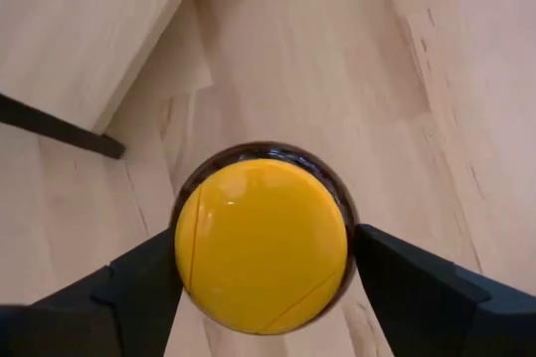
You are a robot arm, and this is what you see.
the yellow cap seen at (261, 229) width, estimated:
4.5 cm
